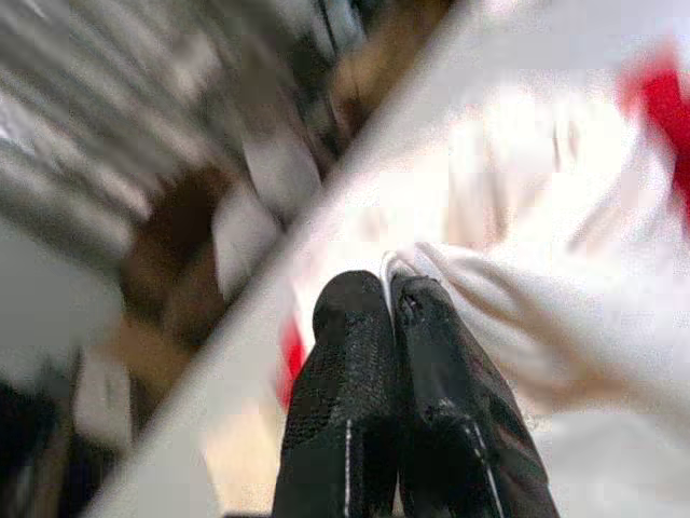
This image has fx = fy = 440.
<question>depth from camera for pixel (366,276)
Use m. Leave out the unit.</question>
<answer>0.090</answer>
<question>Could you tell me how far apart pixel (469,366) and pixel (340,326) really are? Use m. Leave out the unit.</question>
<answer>0.021</answer>
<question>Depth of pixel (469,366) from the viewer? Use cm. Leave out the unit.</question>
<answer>6.4</answer>
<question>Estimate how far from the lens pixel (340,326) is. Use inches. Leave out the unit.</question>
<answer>2.8</answer>
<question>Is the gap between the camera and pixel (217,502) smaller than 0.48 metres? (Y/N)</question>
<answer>Y</answer>
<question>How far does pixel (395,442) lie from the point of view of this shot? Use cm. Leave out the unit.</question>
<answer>6.2</answer>
